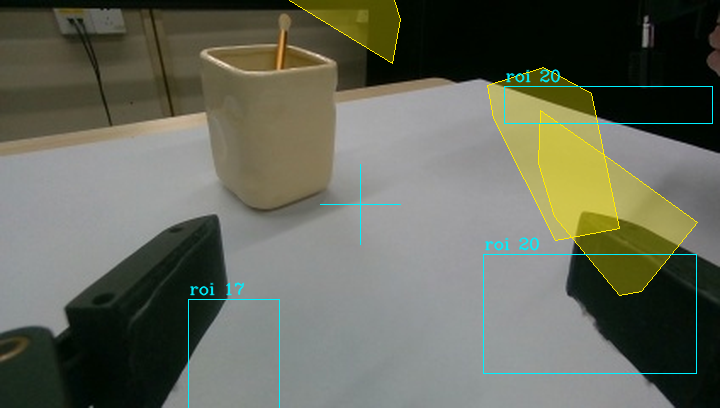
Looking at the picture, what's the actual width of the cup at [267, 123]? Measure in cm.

9.7 cm

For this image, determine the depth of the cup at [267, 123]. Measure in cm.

25.0 cm

